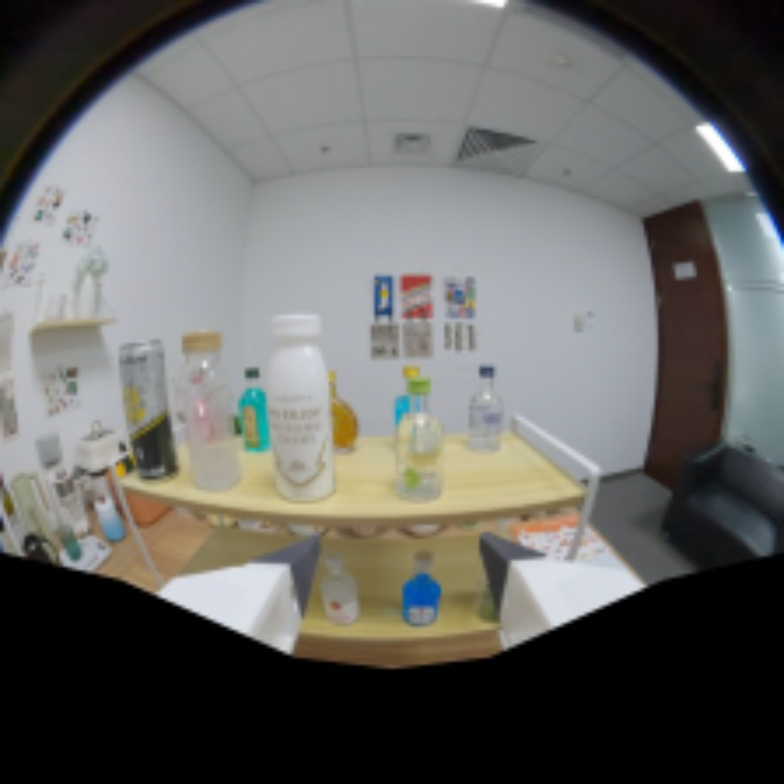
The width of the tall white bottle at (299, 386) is 5.0cm.
